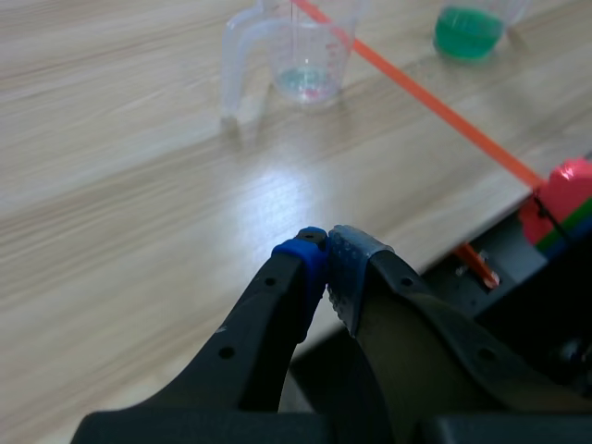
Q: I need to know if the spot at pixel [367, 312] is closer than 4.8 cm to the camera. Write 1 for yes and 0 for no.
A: 0
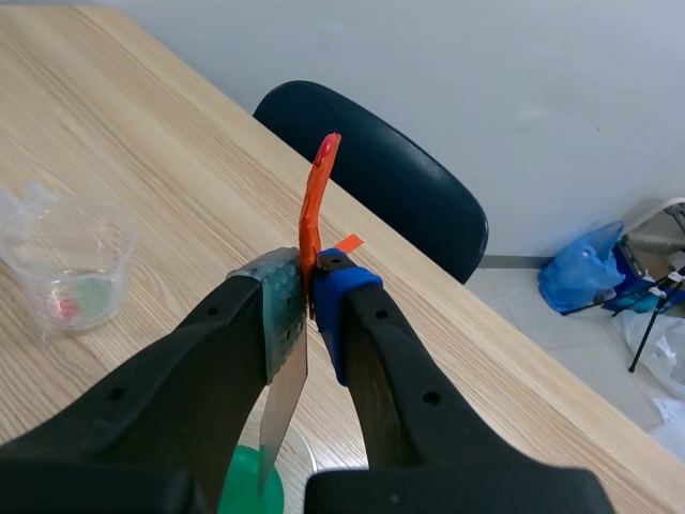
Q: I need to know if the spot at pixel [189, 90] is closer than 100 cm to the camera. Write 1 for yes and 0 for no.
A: 1
